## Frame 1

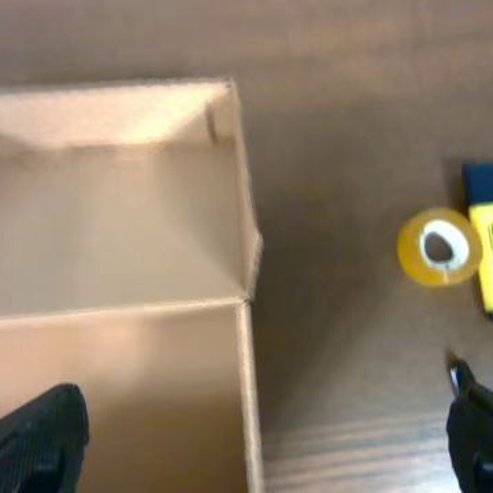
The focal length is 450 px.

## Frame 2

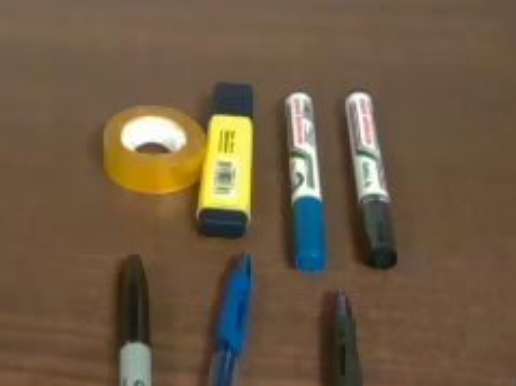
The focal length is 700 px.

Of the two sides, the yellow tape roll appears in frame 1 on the right.
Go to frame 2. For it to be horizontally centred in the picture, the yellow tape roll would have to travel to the right.
